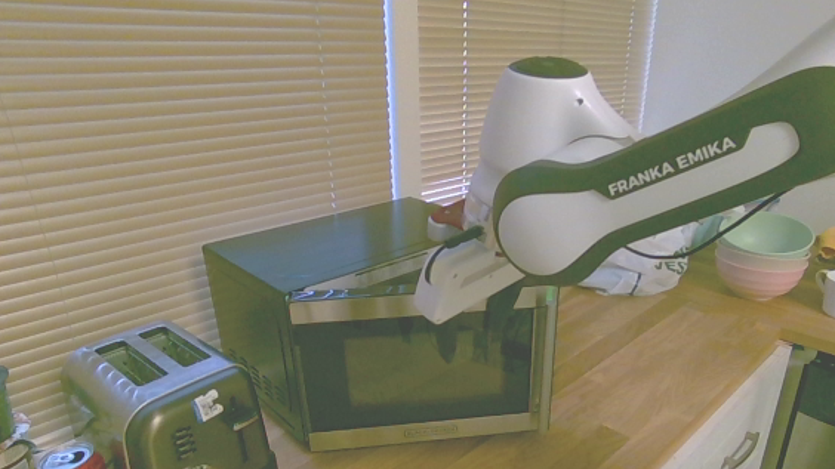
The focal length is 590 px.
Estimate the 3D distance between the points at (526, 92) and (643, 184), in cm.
15.6
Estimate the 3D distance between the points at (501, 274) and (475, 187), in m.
0.11
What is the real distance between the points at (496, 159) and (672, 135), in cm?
18.8
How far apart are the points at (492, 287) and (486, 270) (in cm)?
3.5
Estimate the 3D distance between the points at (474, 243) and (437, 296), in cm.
6.6
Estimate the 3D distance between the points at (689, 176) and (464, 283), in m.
0.27
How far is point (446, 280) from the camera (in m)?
0.56
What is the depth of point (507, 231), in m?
0.45
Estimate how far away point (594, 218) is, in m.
0.41
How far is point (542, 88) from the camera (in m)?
0.48
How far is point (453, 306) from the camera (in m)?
0.60
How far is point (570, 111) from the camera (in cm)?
48.9
